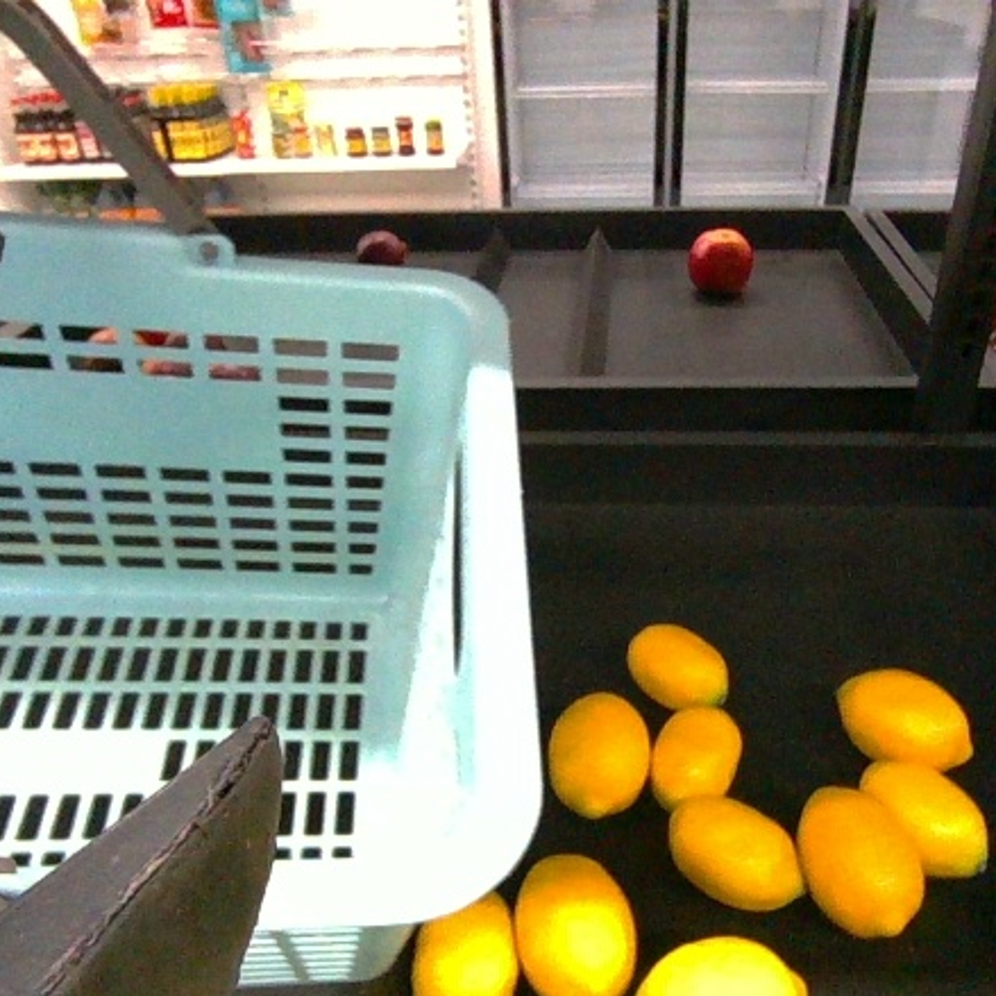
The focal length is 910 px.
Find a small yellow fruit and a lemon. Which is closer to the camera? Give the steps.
Small yellow fruit: pixel (736, 851), depth: about 49.4 cm
Lemon: pixel (897, 713), depth: about 59.1 cm
Depths: 49.4 < 59.1
Answer: small yellow fruit
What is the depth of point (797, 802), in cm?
56.8
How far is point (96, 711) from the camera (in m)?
0.435
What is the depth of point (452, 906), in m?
0.214
